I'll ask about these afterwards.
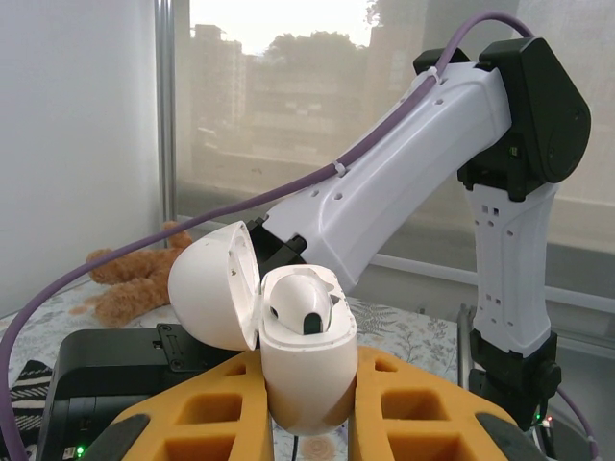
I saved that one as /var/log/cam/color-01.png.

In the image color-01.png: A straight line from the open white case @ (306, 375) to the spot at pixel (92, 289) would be 78.6 cm long.
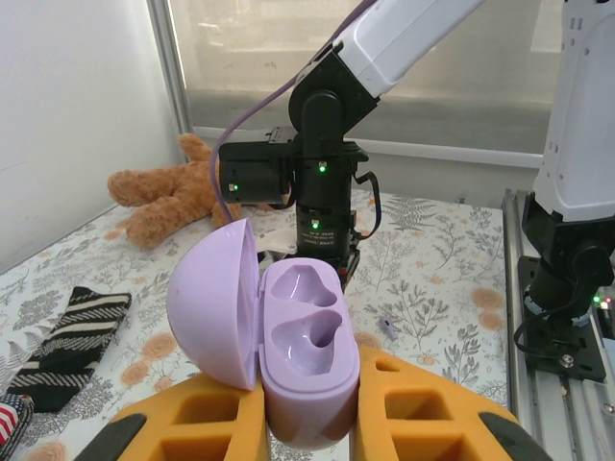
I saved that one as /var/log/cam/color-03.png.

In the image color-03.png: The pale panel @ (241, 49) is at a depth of 84.0 cm.
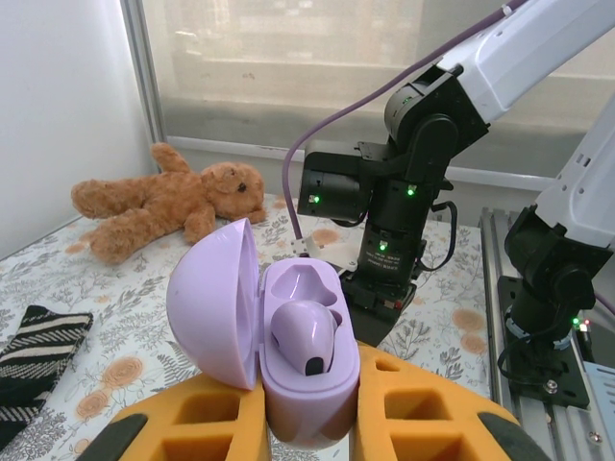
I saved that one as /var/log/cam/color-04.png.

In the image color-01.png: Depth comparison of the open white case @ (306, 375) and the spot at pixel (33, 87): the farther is the spot at pixel (33, 87).
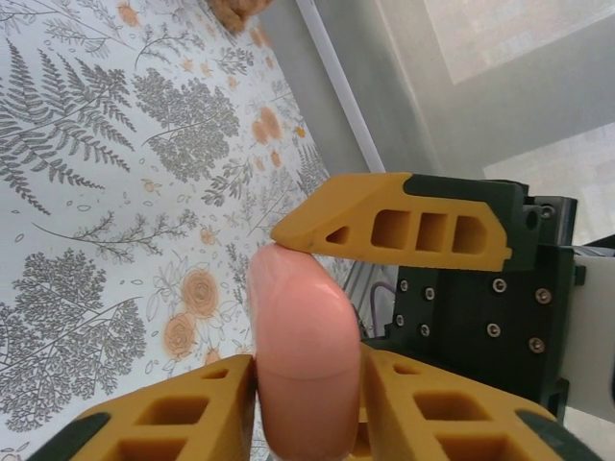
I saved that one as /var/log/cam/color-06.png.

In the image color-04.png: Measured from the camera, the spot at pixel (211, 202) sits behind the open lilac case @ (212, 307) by 59.2 cm.
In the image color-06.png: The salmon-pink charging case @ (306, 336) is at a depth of 7.1 cm.
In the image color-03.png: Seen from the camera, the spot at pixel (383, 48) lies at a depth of 30.1 cm.
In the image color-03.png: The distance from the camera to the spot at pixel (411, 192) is 85.5 cm.
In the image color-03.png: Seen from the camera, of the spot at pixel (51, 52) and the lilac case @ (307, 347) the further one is the spot at pixel (51, 52).
